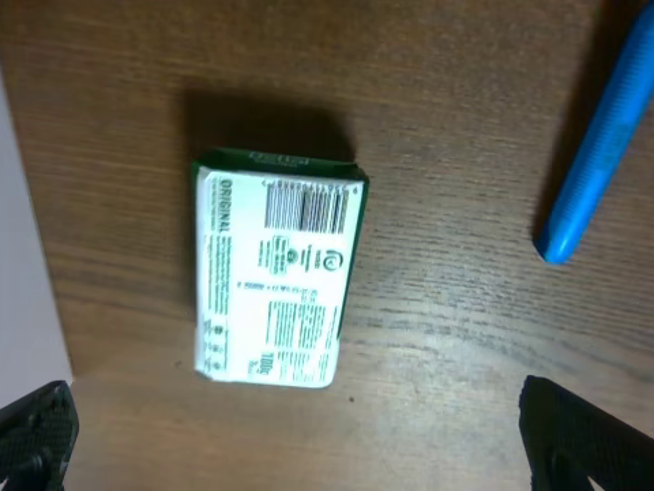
1. depth of the box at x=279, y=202
A) 5 inches
B) 3 inches
A) 5 inches
2. Do the fingers need to come up or go down in the wrist cam's view to aim at the box?
A) up
B) down
A) up
